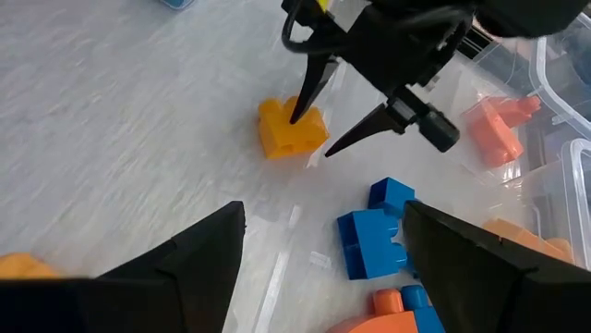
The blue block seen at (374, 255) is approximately 47 mm in width.
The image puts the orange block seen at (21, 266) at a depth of 192 mm.
